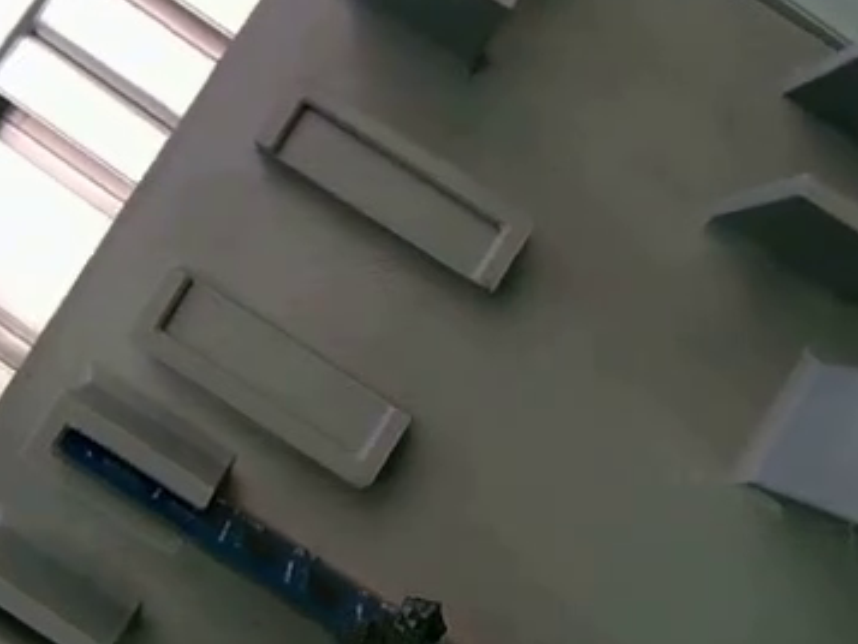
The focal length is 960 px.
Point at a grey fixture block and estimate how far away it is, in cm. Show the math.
Location: (429, 205)
Opposite edges: (281, 111), (513, 257)
Size in the image = √((513 - 281)² + (257 - 111)²) = 274 px
Real size ≈ 5.5 cm
Distance from the camera = focal length · real size / size in the image = 960 · 5.5 / 274 = 19.3 cm
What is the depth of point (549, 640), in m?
0.202
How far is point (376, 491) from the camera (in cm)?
20.3
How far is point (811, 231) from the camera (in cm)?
18.0
